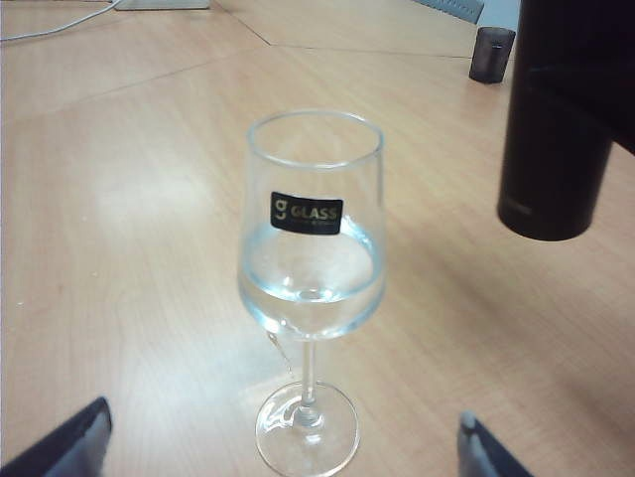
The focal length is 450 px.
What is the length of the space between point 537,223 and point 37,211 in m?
0.536

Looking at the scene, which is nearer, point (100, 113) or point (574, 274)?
point (574, 274)

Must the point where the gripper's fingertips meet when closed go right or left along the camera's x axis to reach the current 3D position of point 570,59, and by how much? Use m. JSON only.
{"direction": "right", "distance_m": 0.136}

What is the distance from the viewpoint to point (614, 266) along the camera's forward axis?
0.487 metres

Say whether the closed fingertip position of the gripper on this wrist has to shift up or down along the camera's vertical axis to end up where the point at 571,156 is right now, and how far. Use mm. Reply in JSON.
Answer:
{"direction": "up", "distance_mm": 88}

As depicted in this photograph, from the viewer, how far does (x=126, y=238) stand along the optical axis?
49.8 centimetres

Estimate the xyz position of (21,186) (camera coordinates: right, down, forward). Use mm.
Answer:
(-389, -68, 577)

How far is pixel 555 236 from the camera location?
313 mm

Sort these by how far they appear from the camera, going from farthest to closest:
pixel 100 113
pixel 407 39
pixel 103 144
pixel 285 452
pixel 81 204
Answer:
pixel 407 39, pixel 100 113, pixel 103 144, pixel 81 204, pixel 285 452

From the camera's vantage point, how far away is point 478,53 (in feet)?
3.287

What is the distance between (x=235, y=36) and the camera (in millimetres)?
1248

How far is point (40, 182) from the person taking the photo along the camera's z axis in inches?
23.15

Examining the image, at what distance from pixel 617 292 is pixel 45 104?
90.5 cm

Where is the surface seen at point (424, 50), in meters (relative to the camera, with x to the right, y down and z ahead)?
(0.261, -0.504, 1.203)

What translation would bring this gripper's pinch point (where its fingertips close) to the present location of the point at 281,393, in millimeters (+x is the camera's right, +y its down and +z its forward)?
(-25, 79, 250)

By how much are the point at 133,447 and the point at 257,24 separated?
1.337m

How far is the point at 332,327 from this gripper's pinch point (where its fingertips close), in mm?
119

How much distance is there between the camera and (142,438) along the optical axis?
0.315m

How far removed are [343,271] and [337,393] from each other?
0.588ft

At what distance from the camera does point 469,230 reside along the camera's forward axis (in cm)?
53.5

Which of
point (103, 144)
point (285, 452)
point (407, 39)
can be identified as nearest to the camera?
point (285, 452)

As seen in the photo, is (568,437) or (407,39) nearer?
(568,437)

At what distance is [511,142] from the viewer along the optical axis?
0.296 meters

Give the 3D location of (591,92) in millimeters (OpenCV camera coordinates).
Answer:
(137, -75, 233)

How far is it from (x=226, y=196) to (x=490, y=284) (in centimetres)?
33.4

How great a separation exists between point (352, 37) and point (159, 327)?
1.131 metres

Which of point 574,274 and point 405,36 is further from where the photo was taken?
point 405,36
